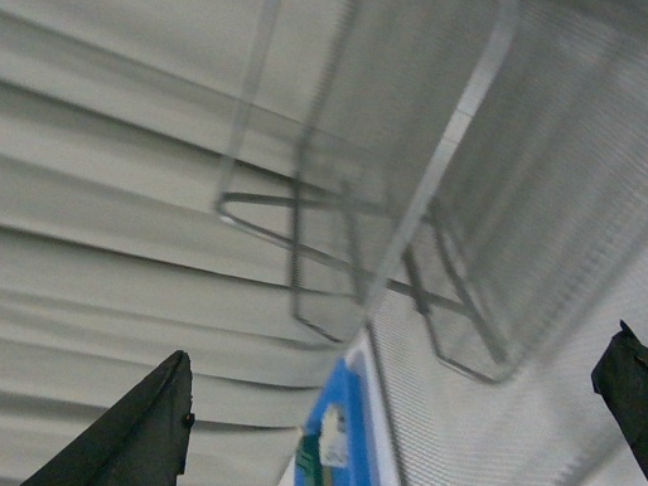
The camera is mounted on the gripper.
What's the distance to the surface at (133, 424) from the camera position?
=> approx. 7.8 centimeters
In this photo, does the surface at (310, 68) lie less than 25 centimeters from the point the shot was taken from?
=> no
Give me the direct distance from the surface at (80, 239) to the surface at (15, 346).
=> approx. 19.9 centimeters
